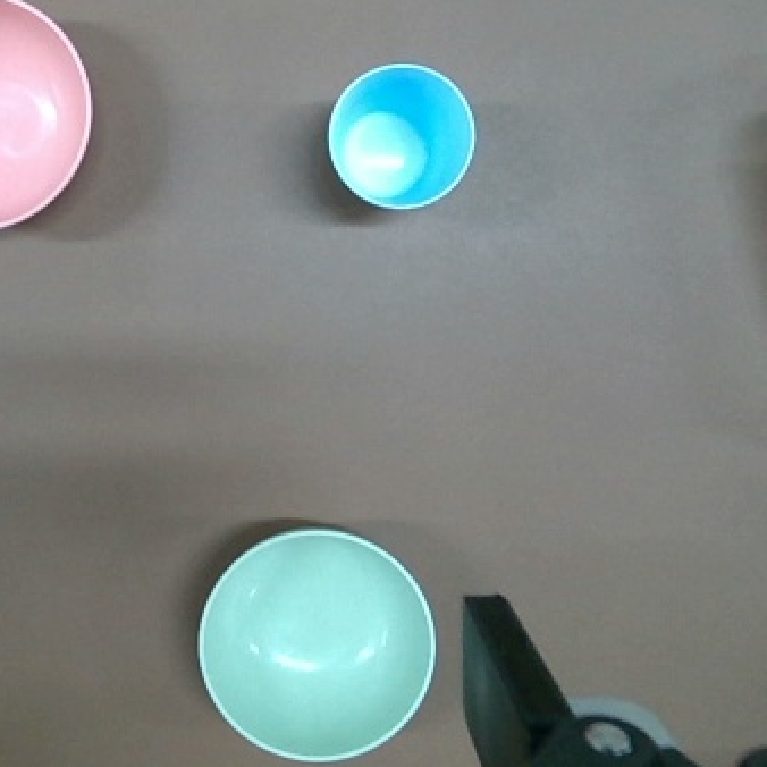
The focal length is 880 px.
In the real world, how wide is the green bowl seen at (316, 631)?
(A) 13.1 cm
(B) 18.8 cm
A
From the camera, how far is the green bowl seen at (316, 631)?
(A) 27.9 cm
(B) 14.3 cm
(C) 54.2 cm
C
